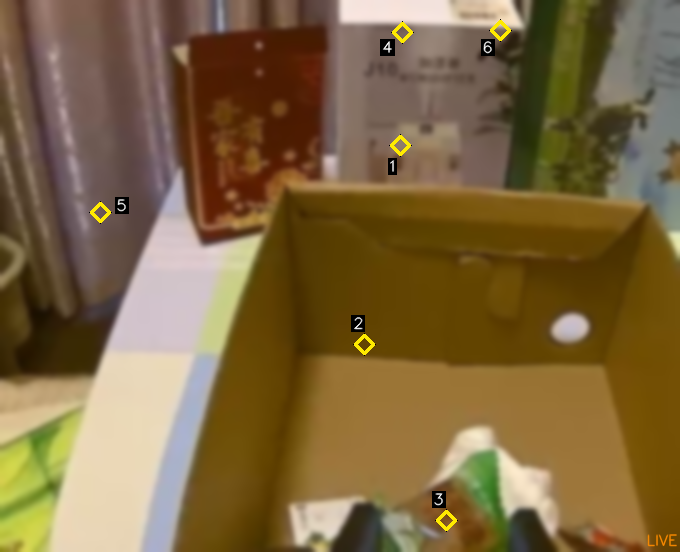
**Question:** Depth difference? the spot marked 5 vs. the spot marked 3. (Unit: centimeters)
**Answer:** The spot marked 5 sits 148.6 centimeters further back.

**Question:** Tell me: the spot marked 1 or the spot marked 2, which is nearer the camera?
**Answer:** The spot marked 2, by the look of it.

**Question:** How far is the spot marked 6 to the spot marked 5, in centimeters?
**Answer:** About 133.2 centimeters apart.

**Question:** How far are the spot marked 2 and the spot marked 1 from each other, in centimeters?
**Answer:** roughly 16.9 centimeters

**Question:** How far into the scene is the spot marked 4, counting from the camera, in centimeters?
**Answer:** It's roughly 48.7 centimeters from the lens.

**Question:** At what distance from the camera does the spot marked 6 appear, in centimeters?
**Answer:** Somewhere near 48.5 centimeters.

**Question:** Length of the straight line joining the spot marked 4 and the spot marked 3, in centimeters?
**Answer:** My estimate is 41.2 centimeters.

